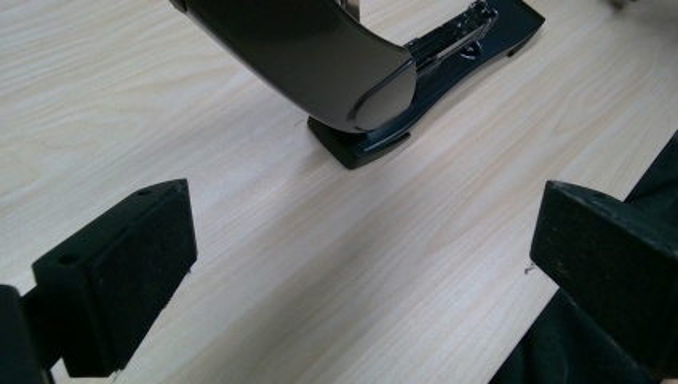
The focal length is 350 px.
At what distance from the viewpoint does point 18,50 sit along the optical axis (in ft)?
0.679

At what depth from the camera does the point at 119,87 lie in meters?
0.208

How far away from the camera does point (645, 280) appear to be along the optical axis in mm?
65

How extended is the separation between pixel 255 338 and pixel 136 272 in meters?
0.110

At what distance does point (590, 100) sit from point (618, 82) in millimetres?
42

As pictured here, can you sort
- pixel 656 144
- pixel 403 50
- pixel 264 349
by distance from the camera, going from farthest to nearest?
1. pixel 656 144
2. pixel 264 349
3. pixel 403 50

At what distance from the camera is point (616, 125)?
271 mm

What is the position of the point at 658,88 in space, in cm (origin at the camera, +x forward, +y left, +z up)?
(30.0, -28.0, 8.9)

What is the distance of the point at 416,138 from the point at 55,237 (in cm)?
20.9

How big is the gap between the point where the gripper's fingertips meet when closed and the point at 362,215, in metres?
0.089

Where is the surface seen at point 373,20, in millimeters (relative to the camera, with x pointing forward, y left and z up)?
(272, -29, 135)

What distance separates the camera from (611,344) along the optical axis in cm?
19.8

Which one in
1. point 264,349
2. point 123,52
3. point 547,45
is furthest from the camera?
point 547,45

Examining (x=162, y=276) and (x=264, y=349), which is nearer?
(x=162, y=276)

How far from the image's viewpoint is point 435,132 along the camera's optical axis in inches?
9.30

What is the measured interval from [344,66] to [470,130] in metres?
0.162

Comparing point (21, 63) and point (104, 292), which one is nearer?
point (104, 292)

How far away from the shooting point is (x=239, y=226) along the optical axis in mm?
186

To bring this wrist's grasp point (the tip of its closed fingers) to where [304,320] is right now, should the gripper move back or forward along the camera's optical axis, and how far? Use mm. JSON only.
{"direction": "forward", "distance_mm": 60}

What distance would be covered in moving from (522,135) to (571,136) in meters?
0.042

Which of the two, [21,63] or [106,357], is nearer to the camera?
[106,357]

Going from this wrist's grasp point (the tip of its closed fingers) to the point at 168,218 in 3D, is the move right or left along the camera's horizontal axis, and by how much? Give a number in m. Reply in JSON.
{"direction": "left", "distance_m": 0.050}

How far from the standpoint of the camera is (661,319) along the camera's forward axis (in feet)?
0.206

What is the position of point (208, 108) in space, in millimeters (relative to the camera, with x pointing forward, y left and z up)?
(213, 79, 51)

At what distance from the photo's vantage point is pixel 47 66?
8.11 inches

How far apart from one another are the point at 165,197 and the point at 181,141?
0.134m

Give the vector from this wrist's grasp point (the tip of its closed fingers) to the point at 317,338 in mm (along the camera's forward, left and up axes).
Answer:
(57, 20, -66)
